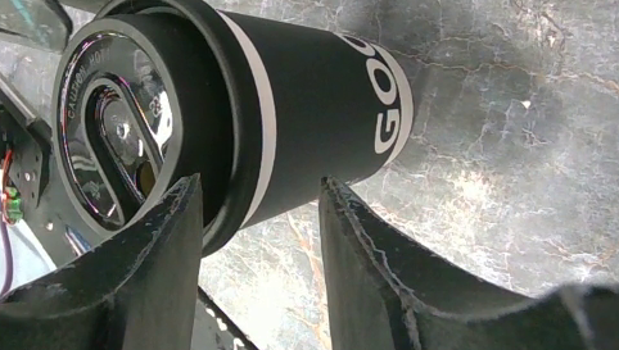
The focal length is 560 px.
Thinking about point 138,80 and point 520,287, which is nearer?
point 138,80

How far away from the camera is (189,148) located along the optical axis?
13.9 cm

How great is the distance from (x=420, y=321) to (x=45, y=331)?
0.034 meters

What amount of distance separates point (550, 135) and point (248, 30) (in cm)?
11.7

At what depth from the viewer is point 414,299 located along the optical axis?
72 mm

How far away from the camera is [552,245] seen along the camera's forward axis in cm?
21.1

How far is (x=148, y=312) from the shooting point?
0.260 ft

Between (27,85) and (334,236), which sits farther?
(27,85)

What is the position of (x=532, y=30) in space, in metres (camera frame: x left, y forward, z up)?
(-0.080, 0.202, 0.052)

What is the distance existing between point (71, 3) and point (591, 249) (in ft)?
0.717

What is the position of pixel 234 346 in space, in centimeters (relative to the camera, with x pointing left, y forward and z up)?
(4.7, 34.9, -10.5)

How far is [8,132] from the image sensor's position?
0.541 m

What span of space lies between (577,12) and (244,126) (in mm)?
126

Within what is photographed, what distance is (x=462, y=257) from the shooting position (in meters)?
0.236

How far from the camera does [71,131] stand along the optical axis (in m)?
0.171

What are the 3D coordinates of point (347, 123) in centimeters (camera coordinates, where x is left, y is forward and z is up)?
(-1.2, 18.4, 1.7)

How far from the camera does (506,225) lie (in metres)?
0.221

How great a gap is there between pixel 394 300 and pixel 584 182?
154mm

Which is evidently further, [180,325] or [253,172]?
[253,172]

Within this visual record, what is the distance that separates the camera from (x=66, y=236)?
1.616ft

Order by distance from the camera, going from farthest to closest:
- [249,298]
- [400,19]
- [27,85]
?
[27,85], [249,298], [400,19]

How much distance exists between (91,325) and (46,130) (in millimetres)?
510

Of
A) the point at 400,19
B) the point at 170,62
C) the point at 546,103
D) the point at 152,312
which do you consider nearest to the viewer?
the point at 152,312
